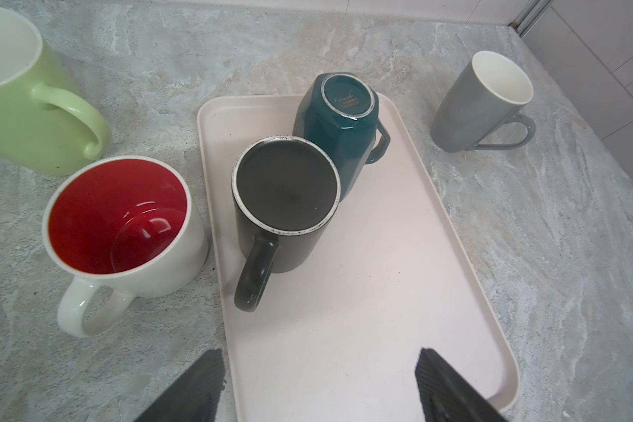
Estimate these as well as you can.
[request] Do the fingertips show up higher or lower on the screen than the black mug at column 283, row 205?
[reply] lower
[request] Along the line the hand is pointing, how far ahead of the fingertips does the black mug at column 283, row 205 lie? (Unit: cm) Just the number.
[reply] 9.7
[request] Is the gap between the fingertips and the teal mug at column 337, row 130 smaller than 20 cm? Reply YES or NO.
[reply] YES
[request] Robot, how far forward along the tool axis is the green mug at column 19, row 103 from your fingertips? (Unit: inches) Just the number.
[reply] 4.9
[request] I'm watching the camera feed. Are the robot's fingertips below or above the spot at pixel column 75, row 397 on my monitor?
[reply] above
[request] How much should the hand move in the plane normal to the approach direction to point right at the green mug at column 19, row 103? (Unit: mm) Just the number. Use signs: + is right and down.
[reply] [-205, -72]
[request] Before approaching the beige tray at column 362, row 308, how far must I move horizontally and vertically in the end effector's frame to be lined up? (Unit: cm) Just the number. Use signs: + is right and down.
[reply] [4.0, 10.7]
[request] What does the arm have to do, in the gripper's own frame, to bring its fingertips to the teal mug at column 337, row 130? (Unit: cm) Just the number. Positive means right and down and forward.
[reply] [1.1, -5.0, 14.5]
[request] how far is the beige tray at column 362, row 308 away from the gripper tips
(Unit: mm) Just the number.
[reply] 168
